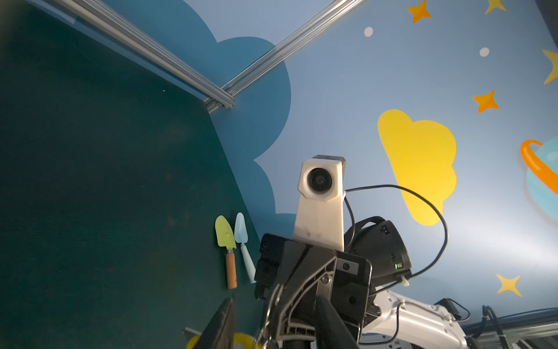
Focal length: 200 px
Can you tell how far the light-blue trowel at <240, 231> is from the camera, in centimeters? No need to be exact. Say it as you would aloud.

Fifty-eight centimetres.

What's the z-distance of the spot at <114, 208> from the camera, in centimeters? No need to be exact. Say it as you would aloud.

Thirty-one centimetres.

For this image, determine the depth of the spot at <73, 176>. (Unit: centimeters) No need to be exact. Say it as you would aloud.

Twenty-eight centimetres.

